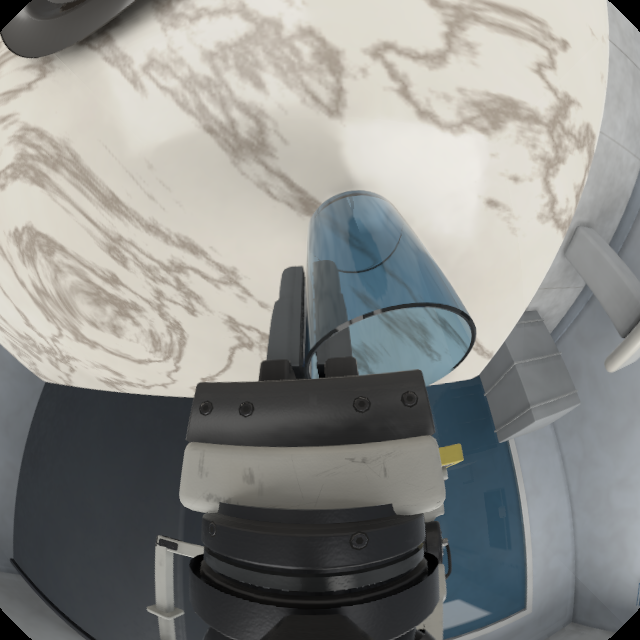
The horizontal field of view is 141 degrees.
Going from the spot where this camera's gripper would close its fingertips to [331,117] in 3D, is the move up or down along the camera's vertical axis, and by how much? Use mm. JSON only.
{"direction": "up", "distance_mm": 100}

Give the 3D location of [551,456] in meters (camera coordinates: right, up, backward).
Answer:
(2.296, -1.354, -1.581)

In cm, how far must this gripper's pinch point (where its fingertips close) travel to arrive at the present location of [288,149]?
8.8

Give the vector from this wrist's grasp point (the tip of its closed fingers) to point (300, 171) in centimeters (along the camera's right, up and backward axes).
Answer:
(-0.8, 7.6, -2.2)

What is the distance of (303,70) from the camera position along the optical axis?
9.8 cm

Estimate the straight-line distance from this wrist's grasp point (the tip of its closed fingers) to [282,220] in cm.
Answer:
7.6

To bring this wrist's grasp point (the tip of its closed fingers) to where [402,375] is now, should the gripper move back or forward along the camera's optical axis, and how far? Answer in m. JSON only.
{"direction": "back", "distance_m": 0.060}

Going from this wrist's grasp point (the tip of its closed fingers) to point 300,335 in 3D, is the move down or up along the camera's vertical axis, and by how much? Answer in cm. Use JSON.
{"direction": "down", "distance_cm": 2.7}

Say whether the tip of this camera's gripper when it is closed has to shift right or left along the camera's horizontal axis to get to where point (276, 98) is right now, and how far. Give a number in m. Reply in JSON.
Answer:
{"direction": "left", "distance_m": 0.021}

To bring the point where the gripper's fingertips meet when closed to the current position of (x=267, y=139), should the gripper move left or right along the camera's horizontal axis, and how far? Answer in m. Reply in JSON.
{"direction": "left", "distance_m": 0.028}

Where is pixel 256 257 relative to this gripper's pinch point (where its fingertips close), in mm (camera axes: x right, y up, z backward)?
(-48, 30, -76)

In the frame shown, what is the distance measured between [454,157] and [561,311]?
8.392 feet

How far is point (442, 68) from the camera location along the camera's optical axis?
9.0cm

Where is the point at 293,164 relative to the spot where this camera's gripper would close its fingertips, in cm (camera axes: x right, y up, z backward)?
(-1.3, 7.9, -1.8)

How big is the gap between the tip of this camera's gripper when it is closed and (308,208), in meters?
0.072

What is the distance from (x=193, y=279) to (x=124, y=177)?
0.371 ft

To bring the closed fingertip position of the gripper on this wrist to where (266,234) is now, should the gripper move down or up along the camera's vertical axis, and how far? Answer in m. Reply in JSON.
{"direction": "up", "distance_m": 0.044}

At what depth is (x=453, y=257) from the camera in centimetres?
20.5

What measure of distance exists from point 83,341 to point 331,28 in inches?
19.32

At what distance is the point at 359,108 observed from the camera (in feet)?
0.384
